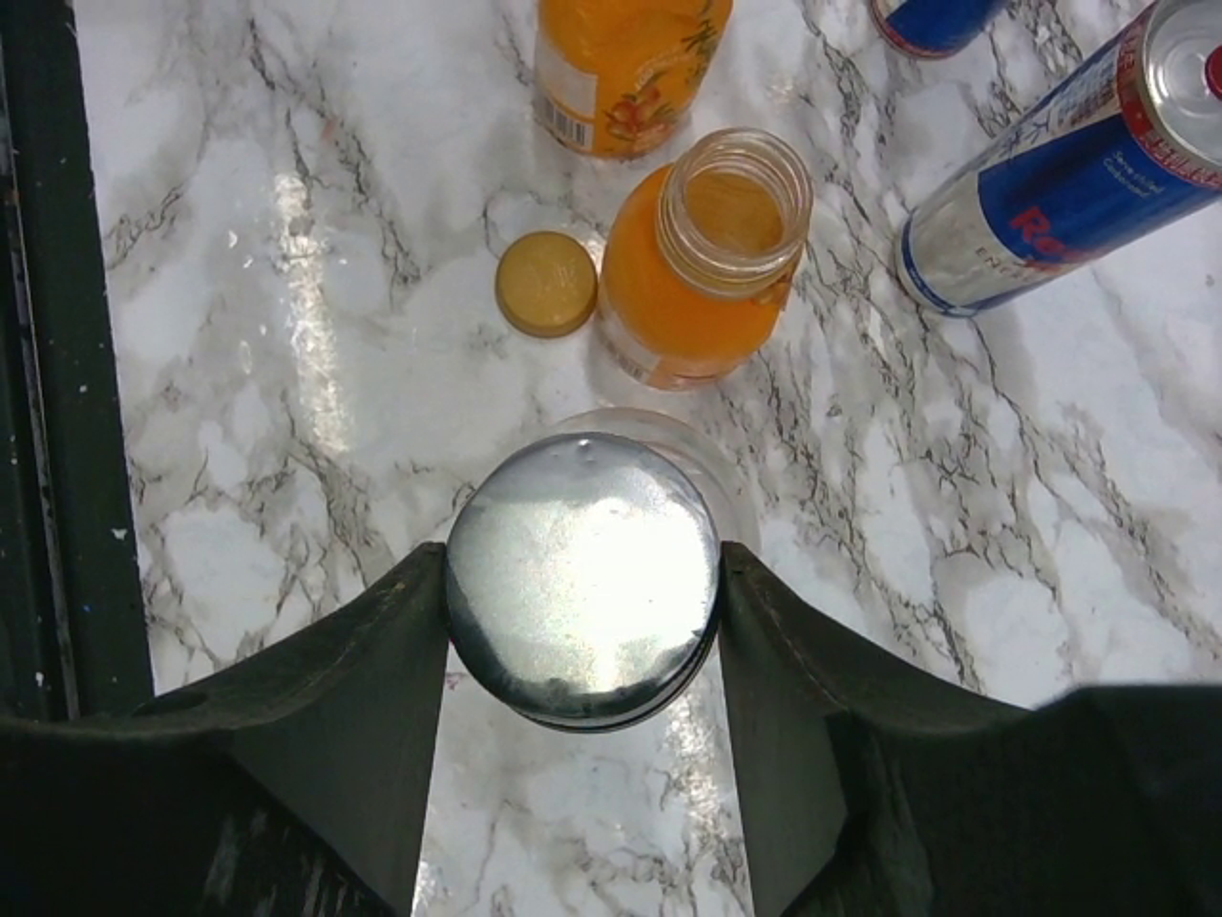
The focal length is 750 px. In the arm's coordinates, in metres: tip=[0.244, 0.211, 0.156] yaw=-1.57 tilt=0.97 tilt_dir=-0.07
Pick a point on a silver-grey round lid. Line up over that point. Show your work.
Silver-grey round lid: at (583, 553)
Going straight down, the gripper lands at: (585, 561)
Offset right in the picture ≈ -0.001 m
Offset up in the picture ≈ 0.002 m
Picture right, in the arm's axes = (cos(yaw), sin(yaw)) = (cos(-1.57), sin(-1.57)) = (0.001, -1.000)
Picture up, in the arm's axes = (-sin(yaw), cos(yaw)) = (1.000, 0.001)
Move = offset right * picture right + offset up * picture up = -0.001 * (0.001, -1.000) + 0.002 * (1.000, 0.001) = (0.002, 0.001) m
Target = tip + move = (0.244, 0.211) + (0.002, 0.001) = (0.246, 0.212) m
Distance to move = sqrt(0.002^2 + 0.001^2) = 0.002 m
Lined up before moving (within 0.02 m)? 0.002 < 0.02, so yes
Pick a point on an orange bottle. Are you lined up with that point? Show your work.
Orange bottle: at (621, 65)
Going straight down, the gripper lands at: (585, 561)
Offset right in the picture ≈ 0.017 m
Offset up in the picture ≈ 0.158 m
Picture right, in the arm's axes = (cos(yaw), sin(yaw)) = (cos(-1.57), sin(-1.57)) = (0.001, -1.000)
Picture up, in the arm's axes = (-sin(yaw), cos(yaw)) = (1.000, 0.001)
Move = offset right * picture right + offset up * picture up = 0.017 * (0.001, -1.000) + 0.158 * (1.000, 0.001) = (0.158, -0.017) m
Target = tip + move = (0.244, 0.211) + (0.158, -0.017) = (0.402, 0.194) m
Distance to move = sqrt(0.158^2 + (-0.017)^2) = 0.159 m
Lined up (within 0.02 m)? 0.159 >= 0.02, so no
